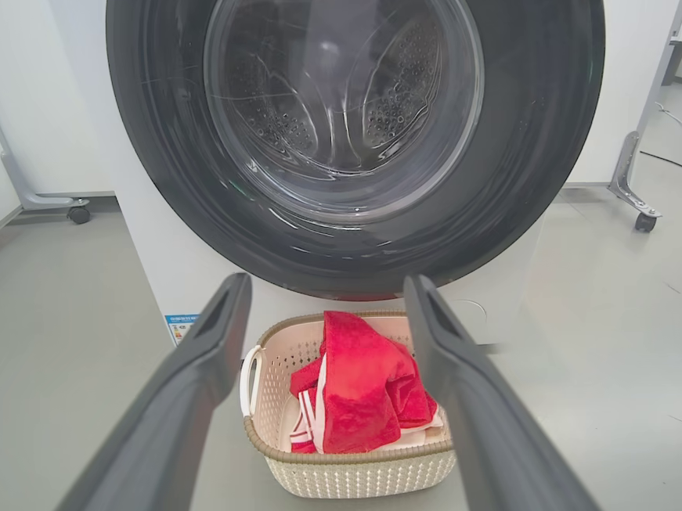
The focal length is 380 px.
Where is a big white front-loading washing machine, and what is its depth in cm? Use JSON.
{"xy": [340, 93], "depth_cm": 46.3}
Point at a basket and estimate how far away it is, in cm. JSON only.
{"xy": [382, 473], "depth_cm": 42.2}
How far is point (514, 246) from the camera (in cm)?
55.0
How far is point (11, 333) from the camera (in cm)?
75.1
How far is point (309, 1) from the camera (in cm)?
40.2
